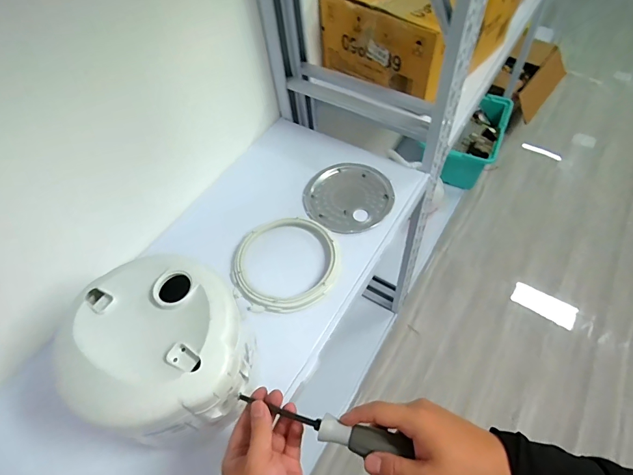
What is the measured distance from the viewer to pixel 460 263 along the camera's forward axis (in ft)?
5.746

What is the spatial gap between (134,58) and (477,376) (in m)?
1.613

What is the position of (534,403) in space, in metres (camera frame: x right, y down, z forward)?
(0.897, 0.683, 1.484)

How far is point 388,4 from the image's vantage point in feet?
2.723

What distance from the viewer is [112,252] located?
85.0 cm

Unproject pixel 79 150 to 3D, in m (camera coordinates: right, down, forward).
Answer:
(-0.479, -0.176, 0.784)

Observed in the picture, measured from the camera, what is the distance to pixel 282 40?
32.34 inches

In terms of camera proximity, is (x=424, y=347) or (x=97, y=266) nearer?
(x=97, y=266)

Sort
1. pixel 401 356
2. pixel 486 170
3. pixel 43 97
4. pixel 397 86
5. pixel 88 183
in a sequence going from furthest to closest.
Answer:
pixel 486 170, pixel 401 356, pixel 397 86, pixel 88 183, pixel 43 97

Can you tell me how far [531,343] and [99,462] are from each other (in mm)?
1625

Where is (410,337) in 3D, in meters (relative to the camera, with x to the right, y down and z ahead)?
(0.410, 0.432, 1.590)

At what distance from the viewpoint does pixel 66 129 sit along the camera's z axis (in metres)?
0.756

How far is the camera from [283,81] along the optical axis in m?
0.885

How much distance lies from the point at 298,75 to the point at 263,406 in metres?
0.761

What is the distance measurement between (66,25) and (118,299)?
1.805 ft

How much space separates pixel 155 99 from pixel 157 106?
0.013m

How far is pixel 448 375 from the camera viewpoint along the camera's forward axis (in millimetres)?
1545

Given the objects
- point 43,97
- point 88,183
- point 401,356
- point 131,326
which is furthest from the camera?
point 401,356

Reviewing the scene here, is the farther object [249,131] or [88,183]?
[249,131]

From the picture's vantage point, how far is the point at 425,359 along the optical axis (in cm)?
156.4

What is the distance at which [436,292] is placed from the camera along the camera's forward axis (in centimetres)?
168.6

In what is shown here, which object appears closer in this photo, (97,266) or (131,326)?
(131,326)

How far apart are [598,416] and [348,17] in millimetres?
1714
